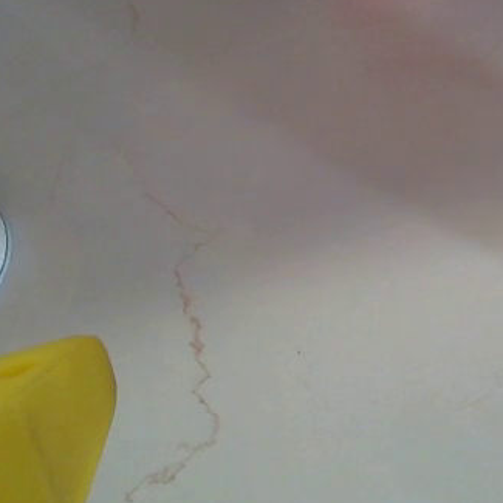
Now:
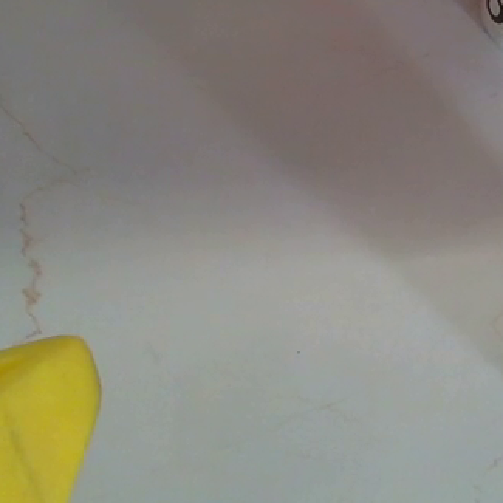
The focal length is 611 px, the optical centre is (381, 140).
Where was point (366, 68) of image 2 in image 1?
[440, 76]
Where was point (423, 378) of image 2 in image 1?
out of view
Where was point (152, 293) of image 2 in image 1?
[292, 327]
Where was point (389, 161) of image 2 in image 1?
[482, 157]
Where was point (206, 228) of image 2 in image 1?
[326, 259]
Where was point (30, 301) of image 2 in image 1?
[197, 351]
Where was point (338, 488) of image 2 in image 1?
[498, 485]
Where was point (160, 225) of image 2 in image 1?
[287, 265]
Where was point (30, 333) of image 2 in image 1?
[202, 379]
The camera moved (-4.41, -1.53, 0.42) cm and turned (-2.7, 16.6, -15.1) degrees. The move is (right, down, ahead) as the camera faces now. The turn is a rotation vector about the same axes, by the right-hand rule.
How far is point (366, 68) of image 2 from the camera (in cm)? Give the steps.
Match in image 1: (440, 76)
Lens distortion: small
Corrected for the turn = (440, 76) rotated by (2.7, -16.6, 15.1) degrees = (282, 40)
Disparity in x = 282 - 366 = -84 px
Pixels from centre = 282 - 381 = -99 px
Depth = (focal length * move right - pixels from centre * move ahead) / disparity = (611 * (-4.41) - (-99) * 0.42) / (-84) = (-2694.51 - (-41.58)) / (-84) = -2652.93 / (-84) = 31.6 cm
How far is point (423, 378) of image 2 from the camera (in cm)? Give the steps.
Match in image 1: out of view, so can't triangulate
Depth by eye: about 27.2 cm
